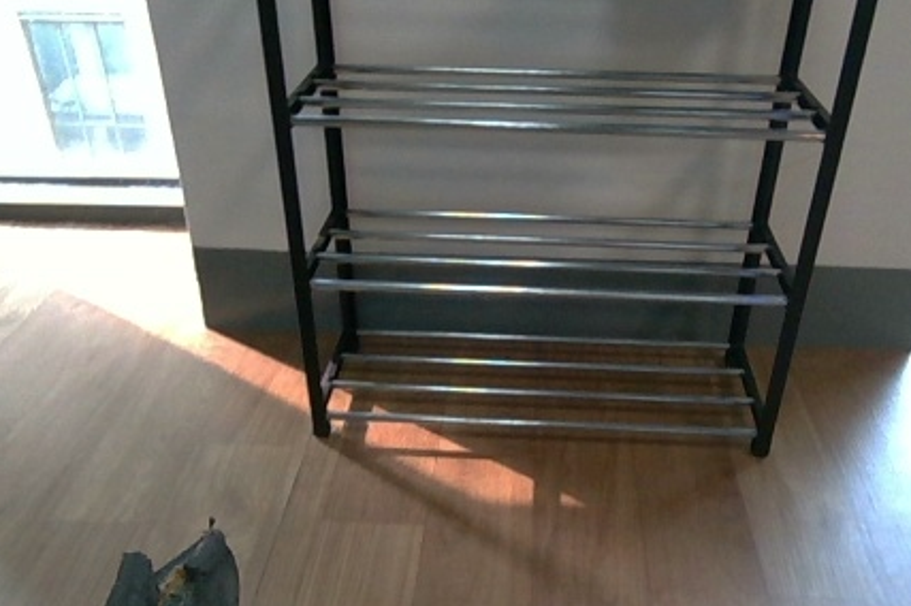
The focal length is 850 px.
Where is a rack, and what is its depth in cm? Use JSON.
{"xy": [530, 376], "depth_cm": 104.8}
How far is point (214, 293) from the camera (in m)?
1.131
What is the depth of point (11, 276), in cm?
126.2
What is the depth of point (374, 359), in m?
1.071
